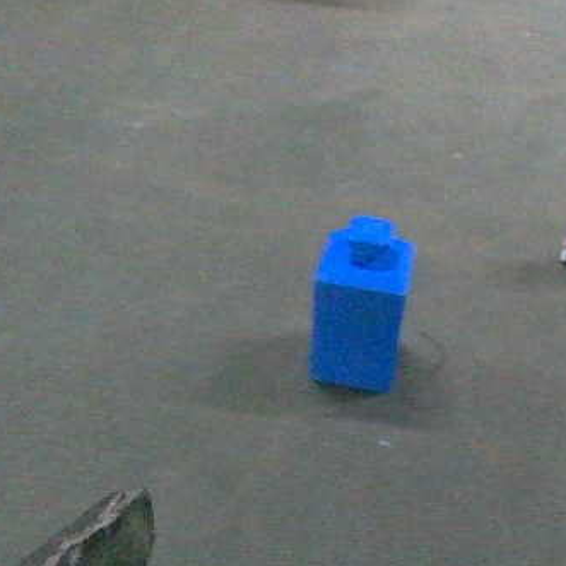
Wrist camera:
[request] Set the gripper width for the blue bin at column 365, row 271: how wide is it?
[A] 3.0cm
[B] 4.6cm
[reply] B
[request] How long is the blue bin at column 365, row 271 at its longest point?
[A] 19.9cm
[B] 9.3cm
[reply] B
[request] How far away from the viewer does the blue bin at column 365, row 271 sit?
[A] 72.5cm
[B] 34.4cm
[reply] B
